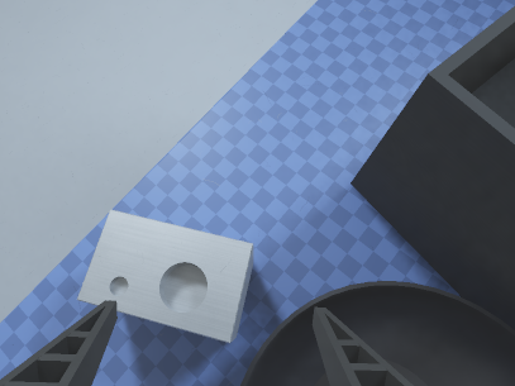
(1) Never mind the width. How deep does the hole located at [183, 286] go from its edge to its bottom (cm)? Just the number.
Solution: 1.1
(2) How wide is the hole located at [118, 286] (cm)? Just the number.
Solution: 0.9
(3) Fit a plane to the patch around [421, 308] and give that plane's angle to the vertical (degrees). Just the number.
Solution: 31
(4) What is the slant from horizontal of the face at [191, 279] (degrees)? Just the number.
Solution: 0
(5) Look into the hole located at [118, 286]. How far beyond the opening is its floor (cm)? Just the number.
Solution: 0.5
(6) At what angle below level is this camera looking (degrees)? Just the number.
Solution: 72
